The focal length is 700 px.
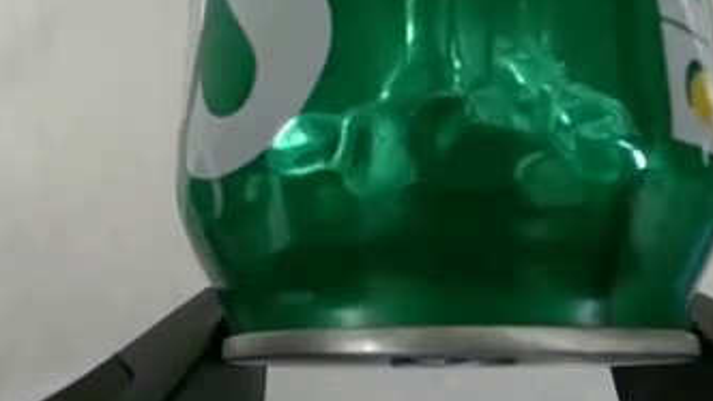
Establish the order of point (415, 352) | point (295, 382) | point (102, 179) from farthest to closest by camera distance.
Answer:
1. point (295, 382)
2. point (102, 179)
3. point (415, 352)

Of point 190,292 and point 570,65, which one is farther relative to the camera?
point 190,292

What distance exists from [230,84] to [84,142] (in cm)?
17.5

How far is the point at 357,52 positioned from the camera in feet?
0.210

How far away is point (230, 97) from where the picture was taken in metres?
0.069

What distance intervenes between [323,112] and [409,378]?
238mm

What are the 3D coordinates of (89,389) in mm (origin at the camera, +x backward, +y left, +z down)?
(-67, 26, 18)

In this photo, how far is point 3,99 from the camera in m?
0.219

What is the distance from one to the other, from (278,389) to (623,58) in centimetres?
25.4

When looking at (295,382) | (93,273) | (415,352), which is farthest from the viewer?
(295,382)

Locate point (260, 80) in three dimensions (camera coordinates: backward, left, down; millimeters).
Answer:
(-67, 9, -12)

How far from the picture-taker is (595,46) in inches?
2.55

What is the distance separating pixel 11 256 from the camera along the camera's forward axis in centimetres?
25.7

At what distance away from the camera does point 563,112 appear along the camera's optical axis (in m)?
0.063

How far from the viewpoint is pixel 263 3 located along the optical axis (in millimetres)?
68

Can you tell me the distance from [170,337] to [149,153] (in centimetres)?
15.9

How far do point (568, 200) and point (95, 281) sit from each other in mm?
234

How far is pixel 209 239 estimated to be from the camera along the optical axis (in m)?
0.072

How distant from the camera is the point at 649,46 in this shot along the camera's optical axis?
67 mm

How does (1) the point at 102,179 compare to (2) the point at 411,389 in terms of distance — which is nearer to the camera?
(1) the point at 102,179

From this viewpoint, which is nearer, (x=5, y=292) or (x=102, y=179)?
(x=102, y=179)

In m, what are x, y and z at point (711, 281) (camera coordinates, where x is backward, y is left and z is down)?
(-0.249, -0.129, 0.030)

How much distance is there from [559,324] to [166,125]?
7.12 inches
